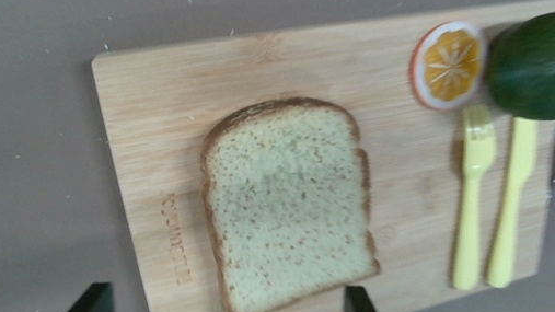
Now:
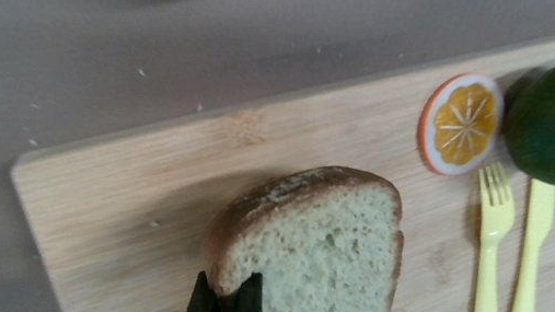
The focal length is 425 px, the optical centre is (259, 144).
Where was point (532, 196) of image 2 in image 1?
[514, 140]
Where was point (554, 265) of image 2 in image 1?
[536, 210]
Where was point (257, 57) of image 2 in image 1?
out of view
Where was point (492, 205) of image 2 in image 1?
[473, 139]
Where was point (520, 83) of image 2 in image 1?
[502, 33]
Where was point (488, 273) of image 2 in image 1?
[471, 204]
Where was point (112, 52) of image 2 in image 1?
out of view
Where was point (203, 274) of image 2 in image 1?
on the gripper
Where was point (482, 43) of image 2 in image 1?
out of view
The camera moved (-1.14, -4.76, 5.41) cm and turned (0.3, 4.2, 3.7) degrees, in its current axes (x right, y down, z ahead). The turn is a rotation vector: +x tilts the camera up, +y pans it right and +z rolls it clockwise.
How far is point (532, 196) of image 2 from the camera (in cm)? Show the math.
Same point in image 1: (514, 140)
Lens distortion: small
Without the rotation = (514, 140) rotated by (-0.3, -4.2, -3.7) degrees = (473, 128)
Disparity in y = 128 - 196 = -68 px
Pixels from centre = 128 - 144 = -16 px
Depth = (focal length * move down - pixels from centre * move ahead) / disparity = (425 * (-4.76) - (-16) * 5.41) / (-68) = (-2023 - (-86.56)) / (-68) = -1936.44 / (-68) = 28.5 cm
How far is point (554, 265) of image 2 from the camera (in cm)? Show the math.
Same point in image 1: (536, 210)
Lens distortion: small
Without the rotation = (536, 210) rotated by (-0.3, -4.2, -3.7) degrees = (497, 193)
Disparity in y = 193 - 265 = -72 px
Pixels from centre = 193 - 144 = 49 px
Depth = (focal length * move down - pixels from centre * move ahead) / disparity = (425 * (-4.76) - 49 * 5.41) / (-72) = (-2023 - 265.09) / (-72) = -2288.09 / (-72) = 31.8 cm
